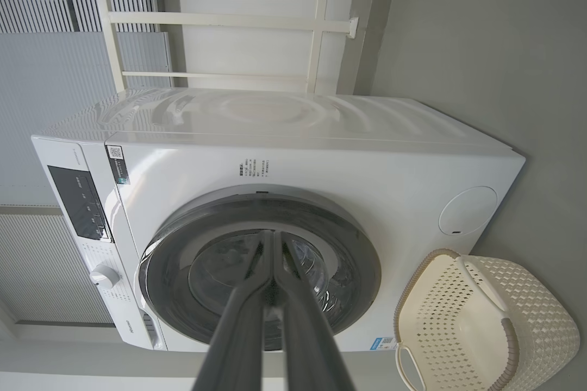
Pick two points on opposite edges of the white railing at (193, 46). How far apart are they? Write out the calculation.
Real span ≈ 77.6 cm
Edges: (106, 46), (320, 46)
Apparent span = 320 − 106 = 214 px
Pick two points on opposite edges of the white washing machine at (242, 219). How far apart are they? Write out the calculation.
Real span ≈ 75.2 cm
Edges: (67, 219), (489, 219)
Apparent span = 489 − 67 = 422 px
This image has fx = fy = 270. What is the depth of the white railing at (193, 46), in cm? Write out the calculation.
Distance from the camera = focal length × real span ÷ apparent span = 270 × 77.6 ÷ 214 = 97.9 cm
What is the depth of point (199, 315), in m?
0.574
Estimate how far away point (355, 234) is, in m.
0.421
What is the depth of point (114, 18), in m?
0.882
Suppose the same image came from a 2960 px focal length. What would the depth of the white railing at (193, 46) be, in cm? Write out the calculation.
Distance from the camera = focal length × real span ÷ apparent span = 2960 × 77.6 ÷ 214 = 1073.3 cm
